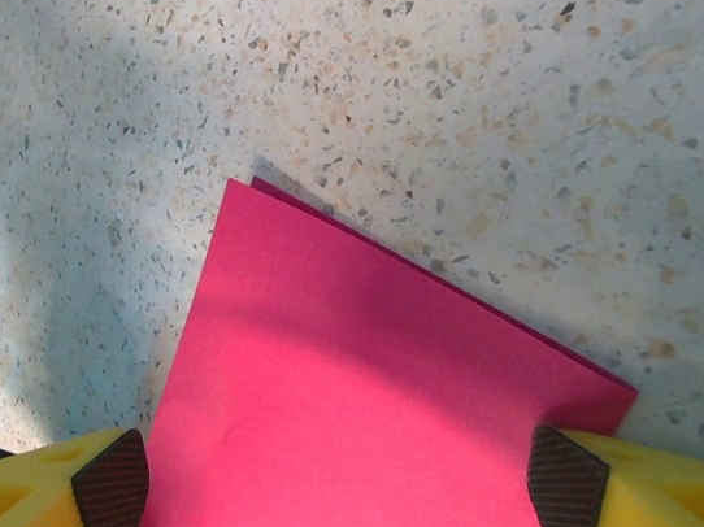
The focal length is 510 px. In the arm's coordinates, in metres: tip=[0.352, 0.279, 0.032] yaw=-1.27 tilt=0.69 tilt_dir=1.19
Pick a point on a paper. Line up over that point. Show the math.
Paper: at (350, 410)
Spot straight below the gripper: (394, 419)
Offset right in the image: about -0.011 m
Offset up in the image: about 0.000 m
Image right, in the arm's axes = (cos(yaw), sin(yaw)) = (cos(-1.27), sin(-1.27)) = (0.296, -0.955)
Image up, in the arm's axes = (-sin(yaw), cos(yaw)) = (0.955, 0.296)
Move = offset right * image right + offset up * image up = -0.011 * (0.296, -0.955) + 0.000 * (0.955, 0.296) = (-0.003, 0.011) m
Goal = tip + move = (0.352, 0.279) + (-0.003, 0.011) = (0.349, 0.290) m
Distance to move = sqrt((-0.003)^2 + 0.011^2) = 0.011 m
Lined up to begin with (within 0.02 m)? 0.011 < 0.02, so yes
